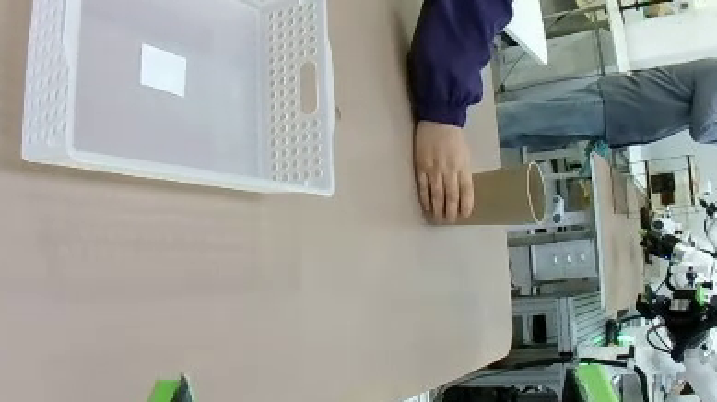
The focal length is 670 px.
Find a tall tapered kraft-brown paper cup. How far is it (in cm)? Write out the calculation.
Location: (511, 192)
Opposite edges: (474, 194), (544, 194)
Size in the image = 544 - 474 = 70 px
Physical size ≈ 9.9 cm
Depth = focal length × physical size / size in the image = 670 × 9.9 / 70 = 94.8 cm
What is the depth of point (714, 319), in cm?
105.4
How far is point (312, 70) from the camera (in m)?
0.633
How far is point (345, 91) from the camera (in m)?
0.783
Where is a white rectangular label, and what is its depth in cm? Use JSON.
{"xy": [163, 70], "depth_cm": 53.6}
